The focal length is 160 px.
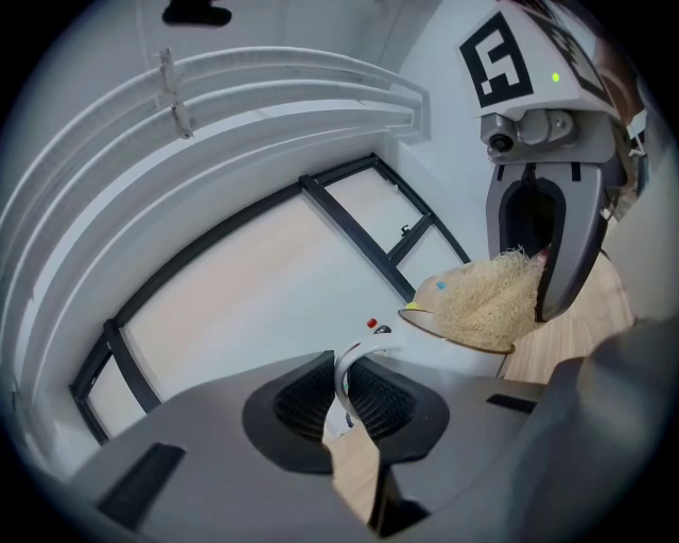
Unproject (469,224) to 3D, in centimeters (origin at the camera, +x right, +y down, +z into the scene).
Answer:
(113.0, -42.8, 113.6)

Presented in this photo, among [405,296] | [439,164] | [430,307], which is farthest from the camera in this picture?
[439,164]

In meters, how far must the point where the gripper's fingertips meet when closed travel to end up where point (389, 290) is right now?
1.03

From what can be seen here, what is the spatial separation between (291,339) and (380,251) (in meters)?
0.78

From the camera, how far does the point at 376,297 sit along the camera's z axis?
1.04 m

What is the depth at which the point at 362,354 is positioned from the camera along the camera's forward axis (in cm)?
9.3

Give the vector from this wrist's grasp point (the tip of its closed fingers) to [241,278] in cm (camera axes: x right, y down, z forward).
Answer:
(-56.4, -2.6, 72.8)

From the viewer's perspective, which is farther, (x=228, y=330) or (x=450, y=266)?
(x=450, y=266)

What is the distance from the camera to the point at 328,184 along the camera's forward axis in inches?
46.39

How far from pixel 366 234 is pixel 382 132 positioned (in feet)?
3.53

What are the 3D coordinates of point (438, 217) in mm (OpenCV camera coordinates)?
(937, -524, 1324)

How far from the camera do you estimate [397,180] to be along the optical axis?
137.6 cm

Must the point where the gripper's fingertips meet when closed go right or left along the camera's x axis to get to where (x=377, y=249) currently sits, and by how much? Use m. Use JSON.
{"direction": "right", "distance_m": 0.250}

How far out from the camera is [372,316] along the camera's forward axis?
0.99 metres

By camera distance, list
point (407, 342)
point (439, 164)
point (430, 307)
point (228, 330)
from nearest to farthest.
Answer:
point (407, 342) → point (430, 307) → point (228, 330) → point (439, 164)

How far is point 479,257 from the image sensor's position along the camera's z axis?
1.20 metres

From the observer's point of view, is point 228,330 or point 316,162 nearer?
point 228,330

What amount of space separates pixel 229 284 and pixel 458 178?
216.8 centimetres

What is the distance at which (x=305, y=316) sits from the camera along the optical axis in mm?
879

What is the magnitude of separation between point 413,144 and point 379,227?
981mm

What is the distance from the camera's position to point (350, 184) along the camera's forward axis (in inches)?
49.70

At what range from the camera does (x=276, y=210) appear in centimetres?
103.1

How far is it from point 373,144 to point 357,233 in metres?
1.01

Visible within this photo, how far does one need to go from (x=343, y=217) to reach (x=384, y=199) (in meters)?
0.52

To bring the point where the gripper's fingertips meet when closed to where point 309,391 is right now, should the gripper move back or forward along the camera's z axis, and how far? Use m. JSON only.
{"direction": "back", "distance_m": 0.038}

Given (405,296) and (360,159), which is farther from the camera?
(360,159)

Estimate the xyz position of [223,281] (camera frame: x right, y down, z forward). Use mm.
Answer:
(-656, 45, 801)
